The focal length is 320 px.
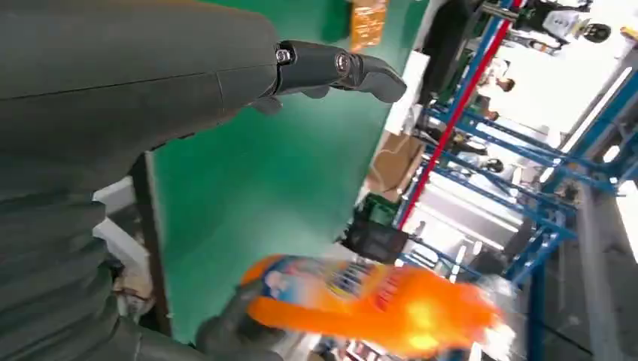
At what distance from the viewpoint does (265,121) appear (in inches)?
17.65

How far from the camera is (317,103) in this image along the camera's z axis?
557 millimetres
